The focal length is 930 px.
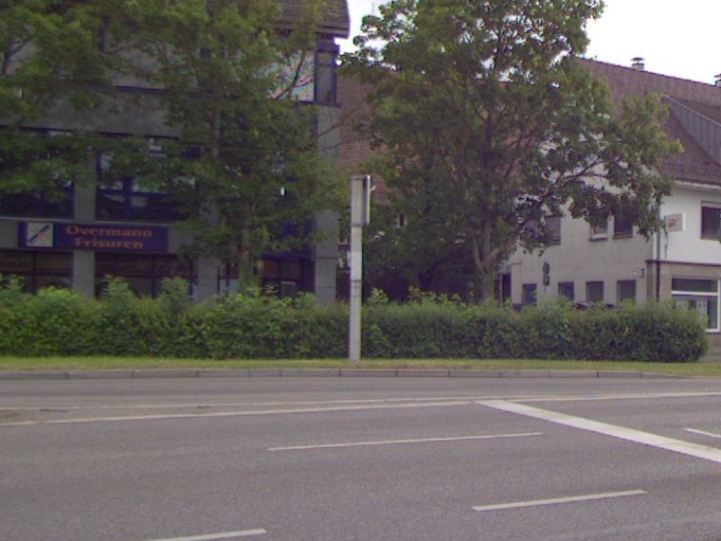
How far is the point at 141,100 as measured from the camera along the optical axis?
30.4 metres

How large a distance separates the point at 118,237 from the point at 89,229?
35.2 inches

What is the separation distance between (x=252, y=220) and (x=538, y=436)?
2017 cm

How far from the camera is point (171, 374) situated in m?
16.3

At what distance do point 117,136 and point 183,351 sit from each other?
31.7 ft

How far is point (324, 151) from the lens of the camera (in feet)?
110

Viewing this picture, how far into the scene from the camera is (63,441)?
9657mm

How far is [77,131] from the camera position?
96.0 ft

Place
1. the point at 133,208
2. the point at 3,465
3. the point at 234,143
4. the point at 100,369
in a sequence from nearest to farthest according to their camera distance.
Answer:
the point at 3,465, the point at 100,369, the point at 234,143, the point at 133,208

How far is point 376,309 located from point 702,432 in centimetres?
1901

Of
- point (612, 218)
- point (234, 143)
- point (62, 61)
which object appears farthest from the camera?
point (612, 218)

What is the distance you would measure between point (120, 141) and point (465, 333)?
15.0 metres

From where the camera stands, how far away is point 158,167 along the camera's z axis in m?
28.2

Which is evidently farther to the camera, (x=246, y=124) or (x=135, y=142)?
(x=135, y=142)

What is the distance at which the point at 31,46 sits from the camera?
88.5ft

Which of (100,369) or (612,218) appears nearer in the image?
(100,369)

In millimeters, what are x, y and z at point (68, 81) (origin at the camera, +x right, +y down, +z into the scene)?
(-7667, -4896, 27630)

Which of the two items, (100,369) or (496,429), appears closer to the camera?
(496,429)

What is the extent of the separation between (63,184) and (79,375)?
17.5 m

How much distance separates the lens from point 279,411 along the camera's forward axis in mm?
11851

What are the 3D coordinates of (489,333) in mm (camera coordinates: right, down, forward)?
(3222, 1515, 23152)

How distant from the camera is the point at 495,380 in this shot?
15132mm

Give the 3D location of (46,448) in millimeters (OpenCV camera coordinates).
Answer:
(-2785, 1570, 9259)
